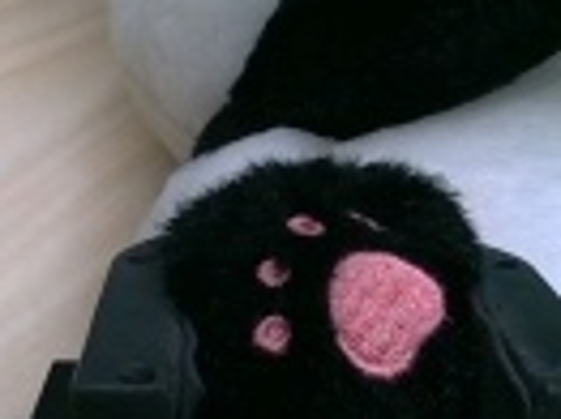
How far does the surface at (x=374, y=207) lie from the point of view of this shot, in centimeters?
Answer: 10 centimeters.
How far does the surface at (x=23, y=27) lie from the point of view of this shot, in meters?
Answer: 0.26 meters.
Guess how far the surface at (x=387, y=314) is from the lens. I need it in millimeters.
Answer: 91 millimeters.
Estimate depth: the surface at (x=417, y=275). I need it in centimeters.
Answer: 9 centimeters.
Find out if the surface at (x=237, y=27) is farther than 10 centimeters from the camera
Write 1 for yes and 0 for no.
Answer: 1
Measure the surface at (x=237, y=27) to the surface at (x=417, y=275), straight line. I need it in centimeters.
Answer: 10 centimeters.
